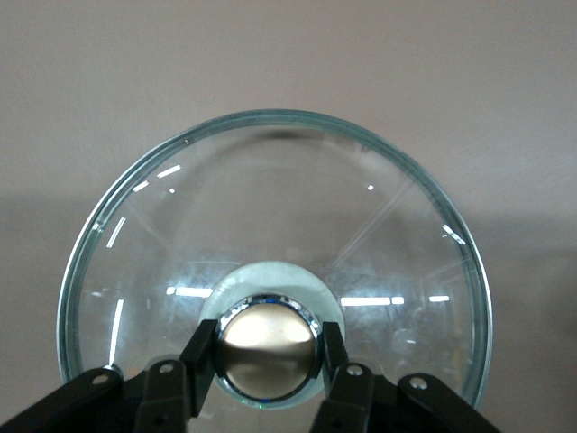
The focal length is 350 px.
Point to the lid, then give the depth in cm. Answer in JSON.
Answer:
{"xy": [270, 216], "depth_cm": 23.8}

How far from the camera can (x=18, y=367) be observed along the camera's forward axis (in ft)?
0.898

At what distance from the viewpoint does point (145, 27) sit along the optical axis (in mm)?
252

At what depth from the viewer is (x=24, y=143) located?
10.29 inches

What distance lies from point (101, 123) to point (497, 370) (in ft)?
1.148

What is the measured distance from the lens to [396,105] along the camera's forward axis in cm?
25.1

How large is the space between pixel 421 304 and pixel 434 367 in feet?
0.127

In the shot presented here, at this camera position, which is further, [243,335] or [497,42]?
[497,42]

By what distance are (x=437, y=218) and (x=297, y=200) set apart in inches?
3.58

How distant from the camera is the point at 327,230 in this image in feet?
0.775

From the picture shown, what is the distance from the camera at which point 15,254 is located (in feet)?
0.878

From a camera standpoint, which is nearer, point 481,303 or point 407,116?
point 481,303

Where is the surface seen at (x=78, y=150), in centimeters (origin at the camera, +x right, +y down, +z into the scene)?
(-16.0, -5.3, 26.0)

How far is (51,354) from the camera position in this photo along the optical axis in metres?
0.272

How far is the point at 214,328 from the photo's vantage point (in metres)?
0.152

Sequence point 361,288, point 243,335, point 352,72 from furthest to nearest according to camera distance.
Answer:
point 352,72 → point 361,288 → point 243,335

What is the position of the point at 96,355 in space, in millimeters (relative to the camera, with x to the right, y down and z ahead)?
(-123, 85, 219)

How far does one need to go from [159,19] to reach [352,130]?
168 millimetres
